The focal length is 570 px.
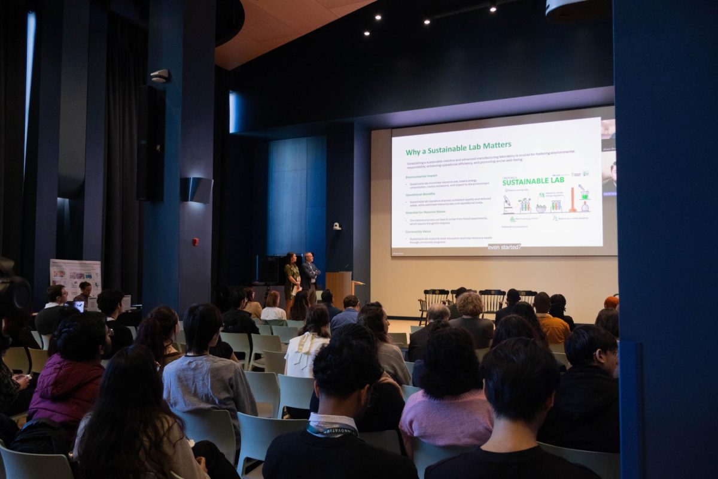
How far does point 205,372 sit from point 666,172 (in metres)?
2.04

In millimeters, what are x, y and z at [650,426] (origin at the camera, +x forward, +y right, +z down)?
(1682, 858, 548)

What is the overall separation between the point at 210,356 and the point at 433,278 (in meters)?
9.26

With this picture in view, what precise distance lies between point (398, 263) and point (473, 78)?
160 inches

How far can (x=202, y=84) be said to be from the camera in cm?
879

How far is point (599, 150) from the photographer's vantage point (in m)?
10.1

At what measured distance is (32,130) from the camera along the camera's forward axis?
902 cm

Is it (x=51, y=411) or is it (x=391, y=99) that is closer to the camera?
(x=51, y=411)

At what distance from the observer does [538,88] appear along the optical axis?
9.68 m

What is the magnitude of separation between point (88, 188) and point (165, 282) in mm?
2498

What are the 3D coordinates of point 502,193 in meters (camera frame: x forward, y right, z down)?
(10.77, 2.71, -0.87)

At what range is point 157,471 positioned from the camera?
5.24ft

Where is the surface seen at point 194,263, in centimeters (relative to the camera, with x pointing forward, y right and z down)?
(857, -247, 36)

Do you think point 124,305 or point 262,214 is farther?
point 262,214

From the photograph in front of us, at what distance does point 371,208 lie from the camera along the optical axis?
12344 millimetres

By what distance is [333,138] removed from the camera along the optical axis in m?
12.0

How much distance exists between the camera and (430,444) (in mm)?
2062

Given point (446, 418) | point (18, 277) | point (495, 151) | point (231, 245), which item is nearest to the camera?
point (18, 277)

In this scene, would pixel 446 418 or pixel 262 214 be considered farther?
pixel 262 214

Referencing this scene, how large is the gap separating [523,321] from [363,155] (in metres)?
9.33

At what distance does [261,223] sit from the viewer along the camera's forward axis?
1398 centimetres

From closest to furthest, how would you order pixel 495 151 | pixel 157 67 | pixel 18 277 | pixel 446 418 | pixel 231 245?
pixel 18 277
pixel 446 418
pixel 157 67
pixel 495 151
pixel 231 245

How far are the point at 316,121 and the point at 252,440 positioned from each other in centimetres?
994
